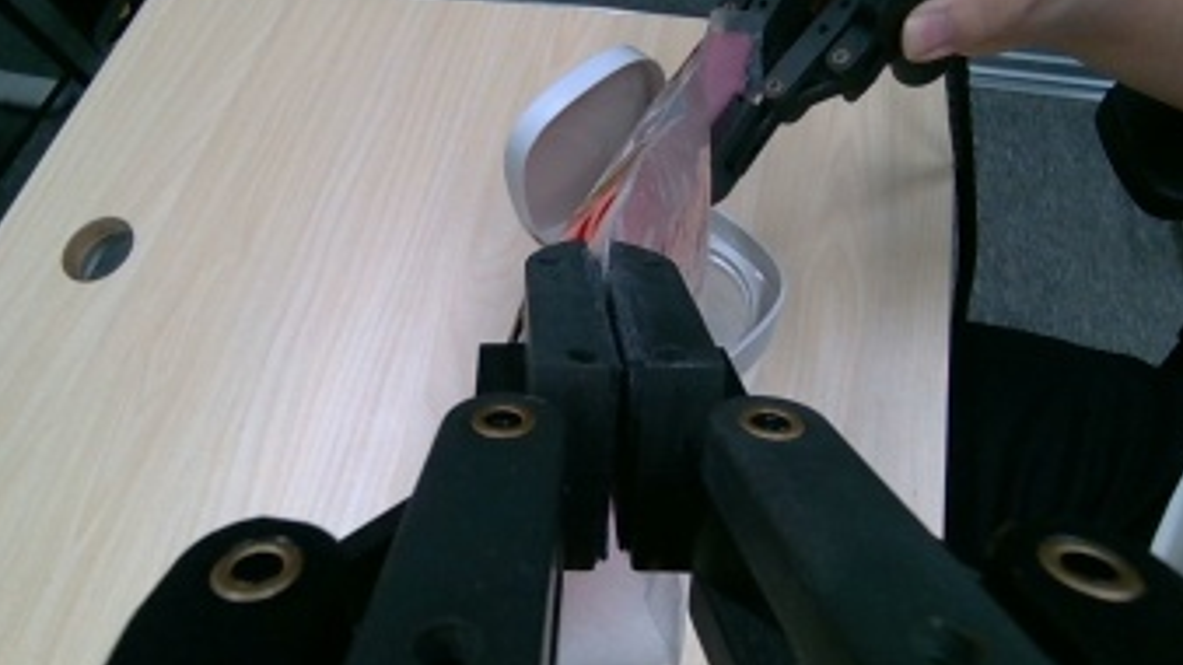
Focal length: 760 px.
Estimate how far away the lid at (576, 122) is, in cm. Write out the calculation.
Physical size ≈ 7.3 cm
Edges: (515, 212), (629, 47)
Apparent size = √((629 - 515)² + (212 - 47)²) = 201 px
Distance from the camera = focal length × physical size / apparent size = 760 × 7.3 / 201 = 27.6 cm
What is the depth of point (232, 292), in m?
0.464
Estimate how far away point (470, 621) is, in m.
0.052
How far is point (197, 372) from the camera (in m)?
0.441
